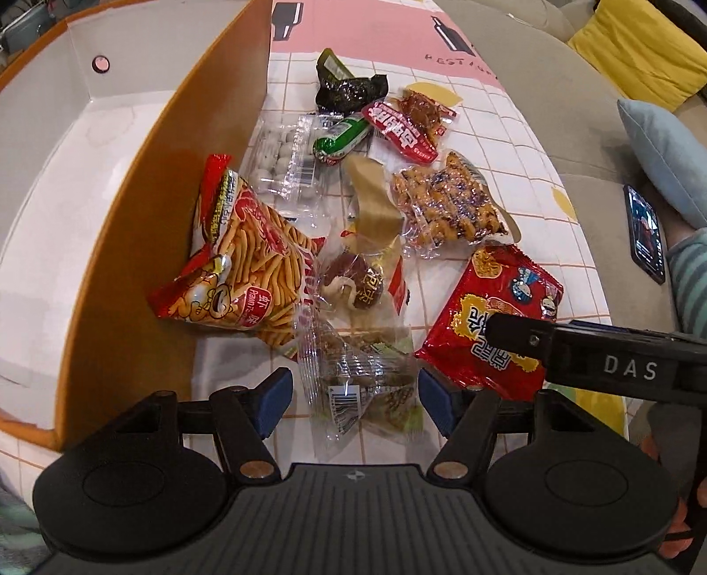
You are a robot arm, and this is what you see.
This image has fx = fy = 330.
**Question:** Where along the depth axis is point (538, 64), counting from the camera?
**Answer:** 460 mm

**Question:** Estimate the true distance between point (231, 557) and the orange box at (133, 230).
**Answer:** 94 mm

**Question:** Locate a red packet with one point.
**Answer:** (400, 130)

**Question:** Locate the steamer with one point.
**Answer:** can't see any steamer

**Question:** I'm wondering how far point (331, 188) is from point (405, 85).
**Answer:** 195 mm

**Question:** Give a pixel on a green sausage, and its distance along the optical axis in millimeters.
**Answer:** (343, 139), 216 mm

